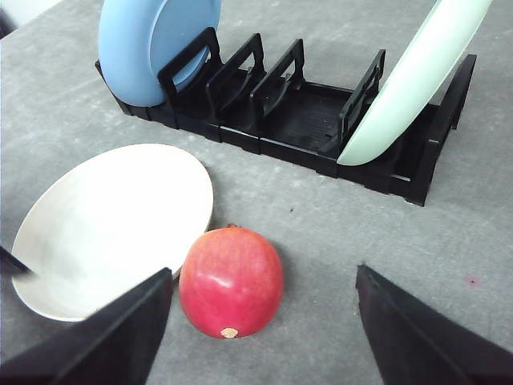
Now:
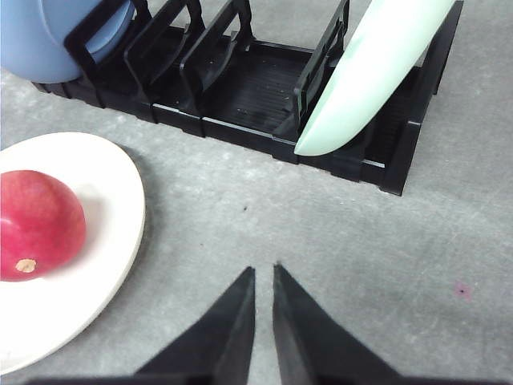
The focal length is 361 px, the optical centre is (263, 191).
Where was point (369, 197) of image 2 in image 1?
[396, 206]
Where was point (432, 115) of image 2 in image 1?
[451, 145]
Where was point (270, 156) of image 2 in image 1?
[314, 170]
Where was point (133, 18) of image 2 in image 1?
[206, 61]
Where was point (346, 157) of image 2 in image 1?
[378, 173]
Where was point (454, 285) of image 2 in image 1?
[466, 277]
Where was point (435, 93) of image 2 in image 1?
[455, 128]
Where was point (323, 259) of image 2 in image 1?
[356, 251]
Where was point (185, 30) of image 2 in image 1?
[248, 71]
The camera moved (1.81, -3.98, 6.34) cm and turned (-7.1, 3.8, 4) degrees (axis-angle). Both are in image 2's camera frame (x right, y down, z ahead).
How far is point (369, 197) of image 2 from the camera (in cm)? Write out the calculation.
Same point in image 1: (396, 206)
Lens distortion: small
With the camera's turn undone = (396, 206) rotated by (7.1, -3.8, -4) degrees = (369, 153)
Disparity in y = 153 - 197 = -44 px
Pixels from centre = 153 - 191 = -38 px
Depth = (focal length * move down - pixels from centre * move ahead) / disparity = (361 * (-3.98) - (-38) * 6.34) / (-44) = (-1436.78 - (-240.92)) / (-44) = -1195.86 / (-44) = 27.2 cm
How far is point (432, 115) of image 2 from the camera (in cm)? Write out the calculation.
Same point in image 1: (451, 145)
Lens distortion: small
With the camera's turn undone = (451, 145) rotated by (7.1, -3.8, -4) degrees = (421, 89)
Disparity in y = 89 - 115 = -26 px
Pixels from centre = 89 - 191 = -102 px
Depth = (focal length * move down - pixels from centre * move ahead) / disparity = (361 * (-3.98) - (-102) * 6.34) / (-26) = (-1436.78 - (-646.68)) / (-26) = -790.1 / (-26) = 30.4 cm
